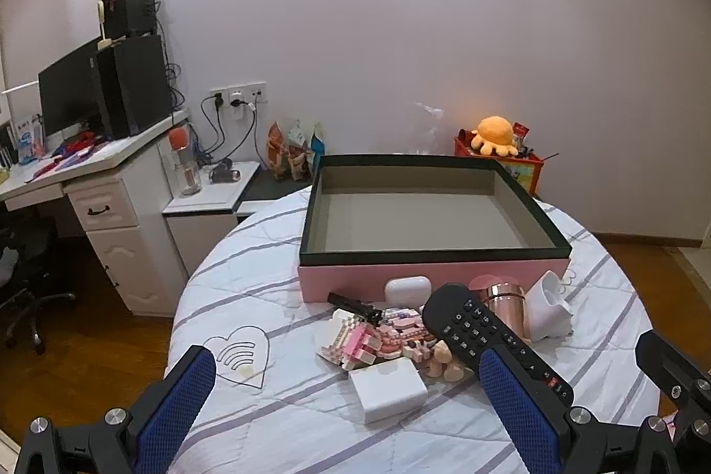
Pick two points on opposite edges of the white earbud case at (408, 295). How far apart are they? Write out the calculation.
Actual span: about 2.9 cm
Edge pixels: (407, 277), (409, 308)
Apparent span = sqrt((409 - 407)^2 + (308 - 277)^2) = 31 px
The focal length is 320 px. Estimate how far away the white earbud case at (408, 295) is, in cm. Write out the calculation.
Depth = focal length * actual span / apparent span = 320 * 2.9 / 31 = 29.9 cm
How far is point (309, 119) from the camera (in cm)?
120.9
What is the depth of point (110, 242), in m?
0.942
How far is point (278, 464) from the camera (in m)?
0.184
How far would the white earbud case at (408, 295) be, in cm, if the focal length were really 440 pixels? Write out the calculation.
Depth = focal length * actual span / apparent span = 440 * 2.9 / 31 = 41.2 cm
